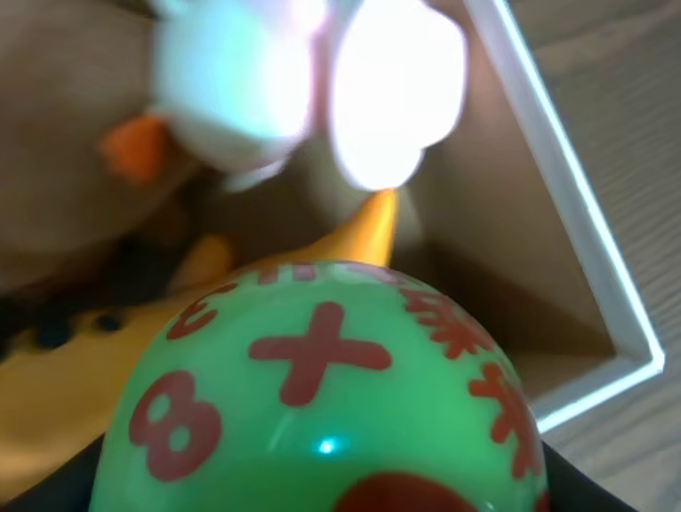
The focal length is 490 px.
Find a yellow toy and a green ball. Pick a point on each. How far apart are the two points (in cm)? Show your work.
Yellow toy: pixel (41, 400), depth ≈ 13.0 cm
Green ball: pixel (324, 397), depth ≈ 5.7 cm
Difference in the image plane ≈ 7.7 cm
Depth difference = 13.0 - 5.7 = 7.3 cm
Straight-line distance = sqrt(difference in the image plane^2 + depth difference^2) = sqrt(7.7^2 + 7.3^2) = 10.6 cm
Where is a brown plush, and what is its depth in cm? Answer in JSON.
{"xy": [3, 79], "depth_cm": 13.0}
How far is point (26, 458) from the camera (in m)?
0.121
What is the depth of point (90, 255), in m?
0.152
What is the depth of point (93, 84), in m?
0.134
